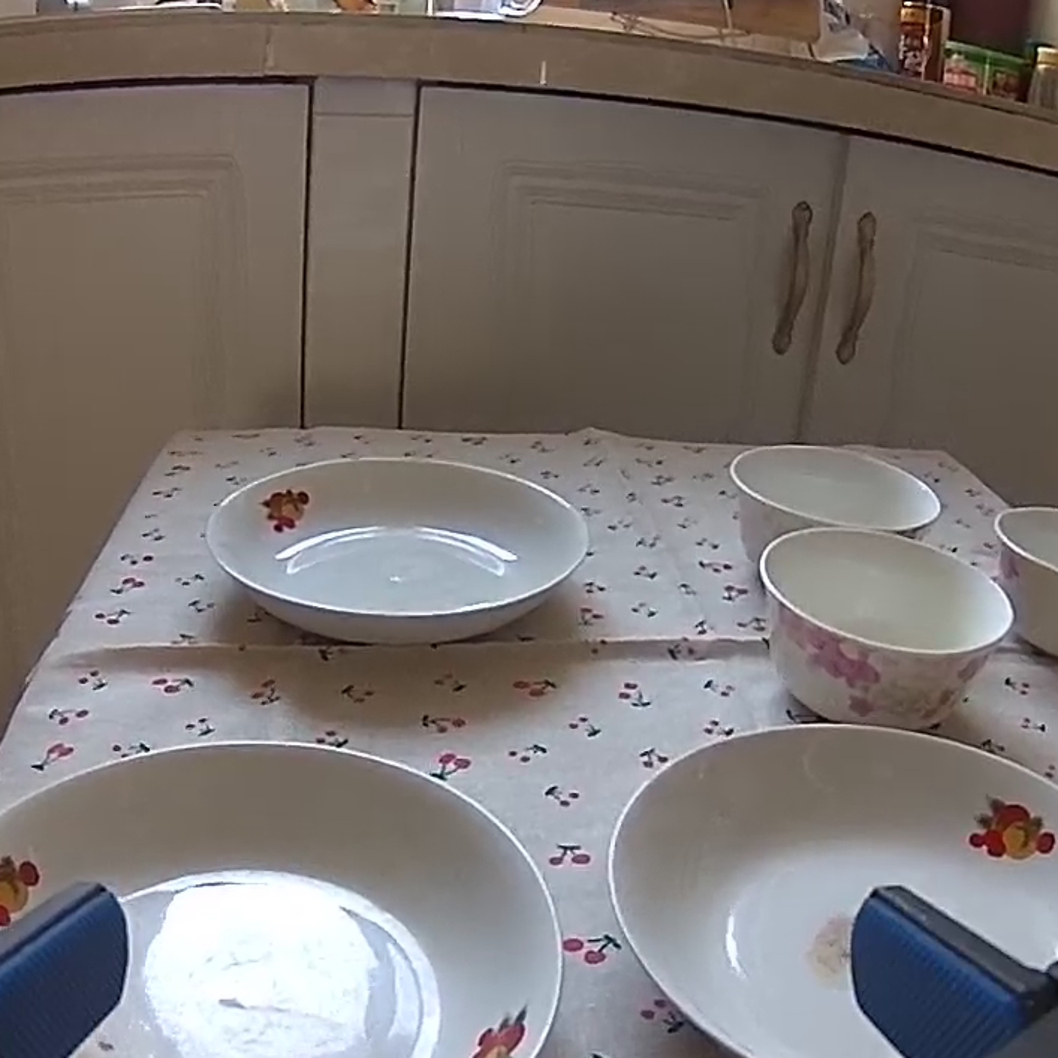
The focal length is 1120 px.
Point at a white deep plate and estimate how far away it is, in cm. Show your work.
Position in the image: (350, 548)
Opposite edges: (211, 550), (585, 550)
Span in pixels = 585 − 211 = 374 px
Physical span ≈ 17.4 cm
Depth = focal length × physical span ÷ span in pixels = 1120 × 17.4 ÷ 374 = 52.1 cm
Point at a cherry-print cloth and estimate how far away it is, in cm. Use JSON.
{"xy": [549, 723], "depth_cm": 43.6}
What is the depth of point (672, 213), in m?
0.91
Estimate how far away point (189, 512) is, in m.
0.60
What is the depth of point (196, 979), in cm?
29.4
